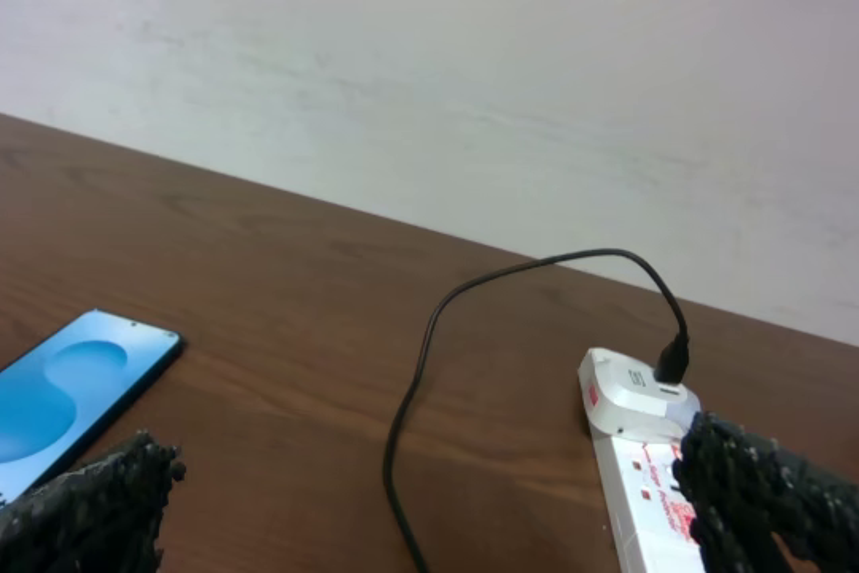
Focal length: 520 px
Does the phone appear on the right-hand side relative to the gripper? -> No.
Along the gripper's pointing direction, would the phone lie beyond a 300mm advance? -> No.
